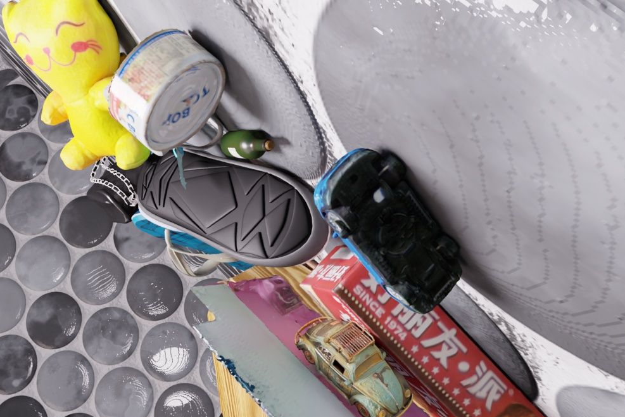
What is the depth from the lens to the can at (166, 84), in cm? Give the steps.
Edges: (203, 47), (129, 131)
Physical size across the view ≈ 8.5 cm
Size in pixels = sqrt((203 - 129)^2 + (131 - 47)^2) = 112 px
Focal length ≈ 580 px
Distance from the camera = focal length * physical size / size in pixels = 580 * 8.5 / 112 = 44.0 cm
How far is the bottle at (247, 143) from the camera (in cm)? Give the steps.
Edges: (219, 144), (274, 145)
Physical size across the view ≈ 4.8 cm
Size in pixels = sqrt((274 - 219)^2 + (145 - 144)^2) = 55 px
Distance from the camera = focal length * physical size / size in pixels = 580 * 4.8 / 55 = 50.6 cm
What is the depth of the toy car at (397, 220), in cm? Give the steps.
Edges: (336, 162), (451, 291)
Physical size across the view ≈ 10.7 cm
Size in pixels = sqrt((451 - 336)^2 + (291 - 162)^2) = 173 px
Distance from the camera = focal length * physical size / size in pixels = 580 * 10.7 / 173 = 35.9 cm
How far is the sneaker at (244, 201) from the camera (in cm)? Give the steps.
Edges: (140, 173), (327, 240)
Physical size across the view ≈ 21.2 cm
Size in pixels = sqrt((327 - 140)^2 + (240 - 173)^2) = 199 px
Distance from the camera = focal length * physical size / size in pixels = 580 * 21.2 / 199 = 61.8 cm
